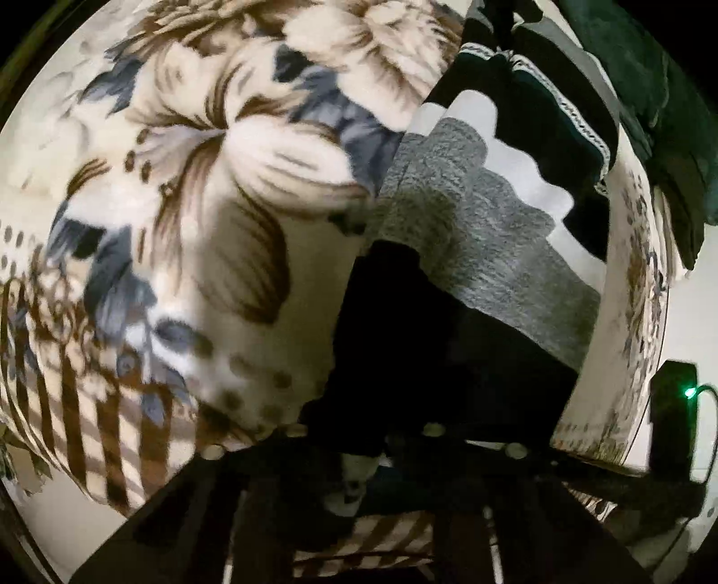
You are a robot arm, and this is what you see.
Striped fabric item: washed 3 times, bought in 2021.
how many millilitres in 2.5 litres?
2500 ml
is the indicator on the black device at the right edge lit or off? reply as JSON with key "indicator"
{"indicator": "lit"}
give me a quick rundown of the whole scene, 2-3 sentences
A cream blanket with big flowers, dark leaves and a checked border fills most of the view. A black, grey and white striped fabric item lies across it right of centre, with dark green fabric at the top right. Dark gripper parts run along the bottom, and a small black device with a green light and a cable is at the right.
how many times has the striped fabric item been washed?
3 times
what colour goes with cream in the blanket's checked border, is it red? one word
Brown
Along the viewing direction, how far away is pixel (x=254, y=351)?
109 millimetres
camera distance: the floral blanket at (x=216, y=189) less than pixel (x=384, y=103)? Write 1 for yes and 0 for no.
1
